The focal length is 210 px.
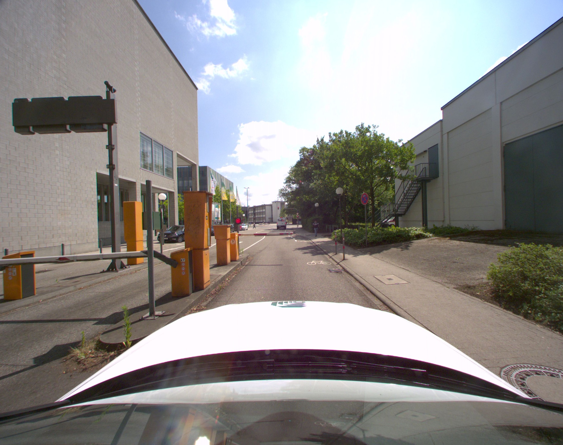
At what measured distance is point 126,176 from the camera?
50.1 ft

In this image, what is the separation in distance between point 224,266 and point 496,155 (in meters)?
13.9

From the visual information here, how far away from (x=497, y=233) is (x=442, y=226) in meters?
3.88

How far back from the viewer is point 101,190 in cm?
1617

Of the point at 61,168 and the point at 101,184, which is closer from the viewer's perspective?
the point at 61,168

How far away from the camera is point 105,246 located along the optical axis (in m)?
15.8

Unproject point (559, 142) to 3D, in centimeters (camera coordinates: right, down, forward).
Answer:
(1064, -302, 818)

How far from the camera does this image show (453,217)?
44.5ft

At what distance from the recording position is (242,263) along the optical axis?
7.74 m

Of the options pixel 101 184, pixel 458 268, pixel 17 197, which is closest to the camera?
pixel 458 268

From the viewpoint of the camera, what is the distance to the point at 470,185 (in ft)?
40.2

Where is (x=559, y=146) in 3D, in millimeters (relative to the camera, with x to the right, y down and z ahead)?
(10679, -2874, 8220)

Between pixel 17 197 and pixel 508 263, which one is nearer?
pixel 508 263

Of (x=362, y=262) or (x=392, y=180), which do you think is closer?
(x=362, y=262)

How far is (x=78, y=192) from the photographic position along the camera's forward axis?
38.6 ft

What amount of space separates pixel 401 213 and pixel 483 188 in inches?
322

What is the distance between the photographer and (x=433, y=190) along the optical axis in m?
15.1

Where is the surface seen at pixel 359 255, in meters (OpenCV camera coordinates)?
(3.06, 1.40, 8.70)

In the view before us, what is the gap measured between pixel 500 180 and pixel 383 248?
6934 mm

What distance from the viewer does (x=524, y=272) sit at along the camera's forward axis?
340 cm

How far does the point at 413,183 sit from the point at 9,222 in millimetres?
22545

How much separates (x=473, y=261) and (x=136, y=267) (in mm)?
10290

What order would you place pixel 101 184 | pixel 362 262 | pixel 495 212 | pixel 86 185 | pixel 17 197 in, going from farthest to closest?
pixel 101 184, pixel 86 185, pixel 495 212, pixel 17 197, pixel 362 262
